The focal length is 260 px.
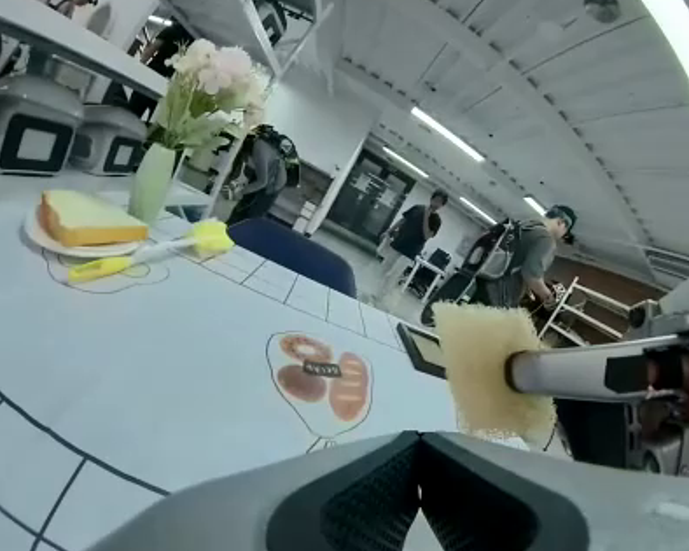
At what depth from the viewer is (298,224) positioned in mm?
4991

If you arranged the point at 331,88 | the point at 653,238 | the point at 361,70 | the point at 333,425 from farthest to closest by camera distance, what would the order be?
the point at 331,88, the point at 361,70, the point at 653,238, the point at 333,425

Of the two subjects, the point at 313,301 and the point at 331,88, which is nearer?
the point at 313,301

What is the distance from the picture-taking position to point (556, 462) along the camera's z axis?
0.170 ft

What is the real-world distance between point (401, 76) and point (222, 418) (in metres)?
4.341

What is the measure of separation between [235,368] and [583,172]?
3.901 m

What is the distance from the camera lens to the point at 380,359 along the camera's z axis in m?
0.372

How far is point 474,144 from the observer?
3644mm

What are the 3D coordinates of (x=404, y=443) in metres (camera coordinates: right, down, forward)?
(0.020, 0.065, 0.088)

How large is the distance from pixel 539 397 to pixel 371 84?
470.3cm

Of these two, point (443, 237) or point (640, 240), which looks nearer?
point (640, 240)

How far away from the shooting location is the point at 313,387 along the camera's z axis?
257mm

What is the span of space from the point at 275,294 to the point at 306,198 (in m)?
4.690

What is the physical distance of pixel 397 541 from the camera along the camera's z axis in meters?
0.074

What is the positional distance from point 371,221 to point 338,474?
4.686m

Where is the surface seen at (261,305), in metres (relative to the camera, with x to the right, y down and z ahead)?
(-0.114, 0.039, 0.368)

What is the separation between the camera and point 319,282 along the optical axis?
1.916 feet

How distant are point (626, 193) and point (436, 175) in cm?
303.7

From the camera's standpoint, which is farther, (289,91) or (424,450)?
(289,91)

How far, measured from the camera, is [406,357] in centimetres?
41.6

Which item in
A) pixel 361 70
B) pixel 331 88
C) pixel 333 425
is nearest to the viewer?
pixel 333 425

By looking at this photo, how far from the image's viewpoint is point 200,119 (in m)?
0.341

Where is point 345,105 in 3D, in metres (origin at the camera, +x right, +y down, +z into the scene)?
(-0.110, -2.992, 4.395)
